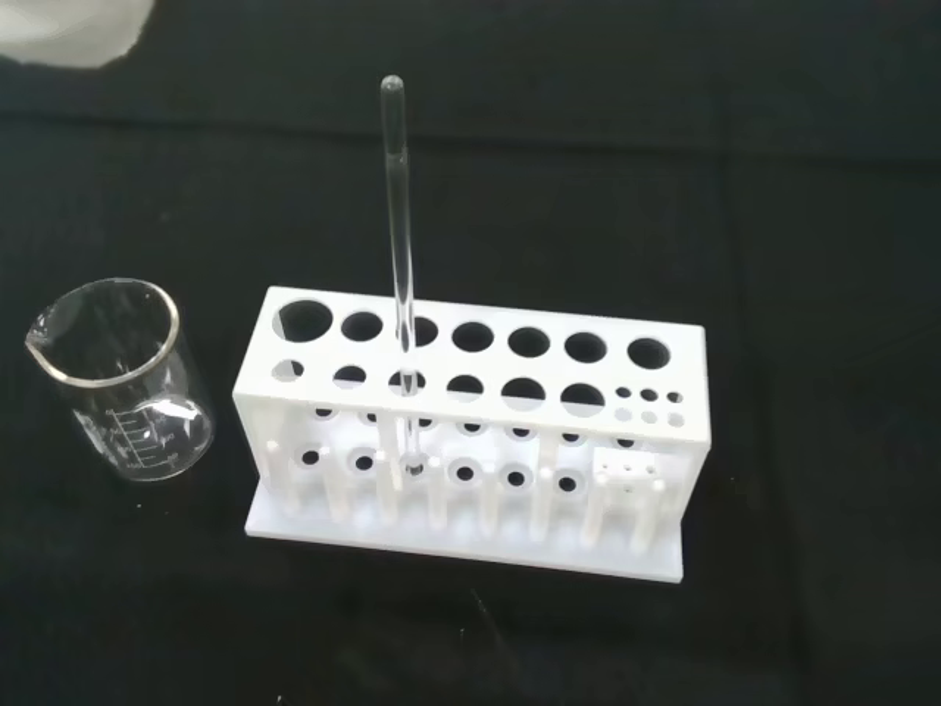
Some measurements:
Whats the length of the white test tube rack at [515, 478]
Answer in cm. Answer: Maybe 22.6 centimeters.
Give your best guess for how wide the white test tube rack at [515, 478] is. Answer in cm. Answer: Around 13.2 centimeters across.
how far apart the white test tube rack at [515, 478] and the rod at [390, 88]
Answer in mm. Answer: About 238 millimeters, straight-line.
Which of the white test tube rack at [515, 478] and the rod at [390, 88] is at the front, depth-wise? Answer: The rod sits closer.
